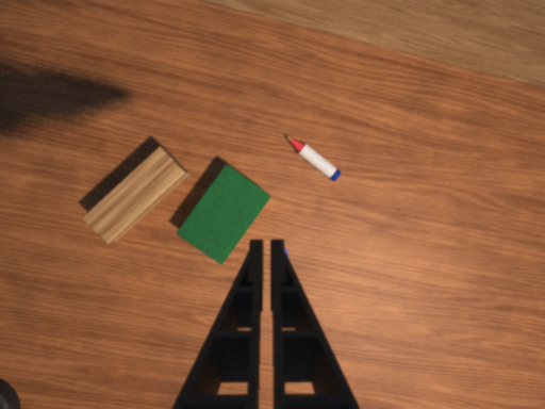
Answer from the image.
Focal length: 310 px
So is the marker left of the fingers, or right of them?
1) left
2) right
2)
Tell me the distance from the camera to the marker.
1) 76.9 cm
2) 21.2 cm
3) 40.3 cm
3)
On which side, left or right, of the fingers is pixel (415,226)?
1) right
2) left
1)
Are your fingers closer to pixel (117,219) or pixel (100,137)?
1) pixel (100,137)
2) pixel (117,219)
2)
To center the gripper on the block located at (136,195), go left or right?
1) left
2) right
1)
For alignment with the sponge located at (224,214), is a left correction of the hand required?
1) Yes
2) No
1)
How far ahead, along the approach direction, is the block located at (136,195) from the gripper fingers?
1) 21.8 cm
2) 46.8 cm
1)
